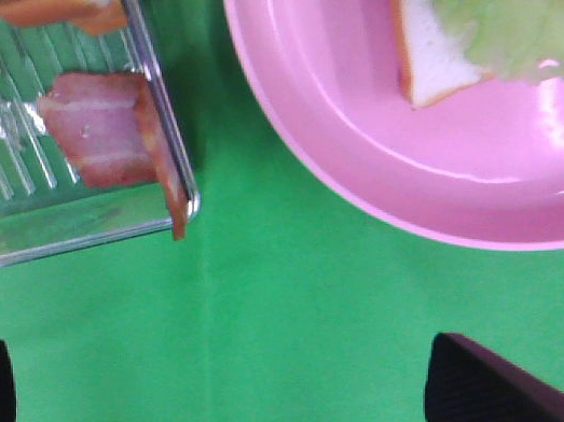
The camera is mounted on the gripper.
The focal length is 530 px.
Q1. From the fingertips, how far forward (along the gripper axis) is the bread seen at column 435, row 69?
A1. Roughly 93 mm

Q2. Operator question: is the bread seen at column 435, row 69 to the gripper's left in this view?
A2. No

